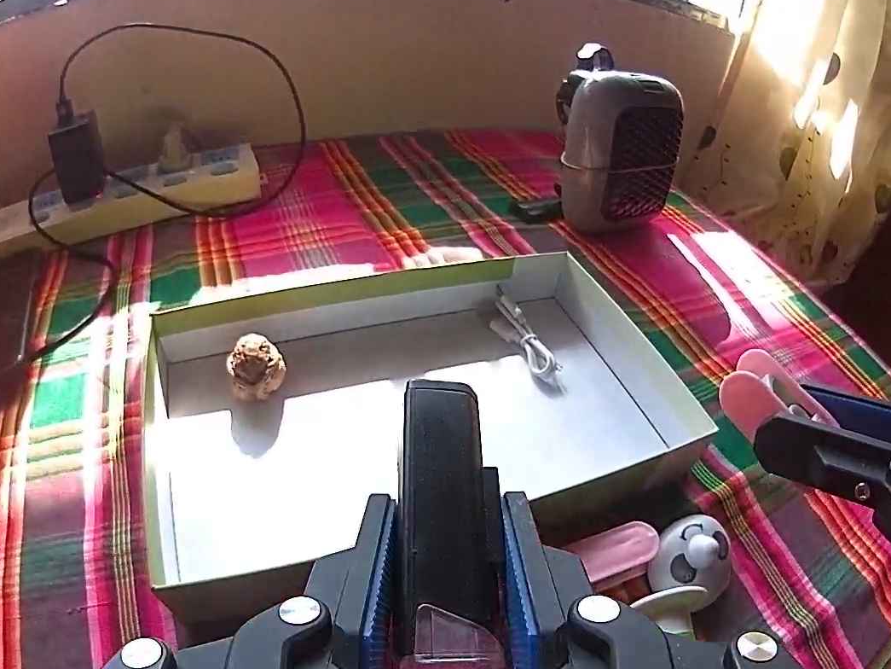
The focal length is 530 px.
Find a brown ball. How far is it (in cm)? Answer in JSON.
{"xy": [255, 367], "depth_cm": 23.1}
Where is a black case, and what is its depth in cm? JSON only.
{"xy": [442, 478], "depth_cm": 11.0}
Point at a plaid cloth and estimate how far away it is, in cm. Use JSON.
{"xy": [86, 563], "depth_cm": 17.4}
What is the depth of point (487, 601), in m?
0.099
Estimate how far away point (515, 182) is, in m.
0.473
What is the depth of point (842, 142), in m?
0.557
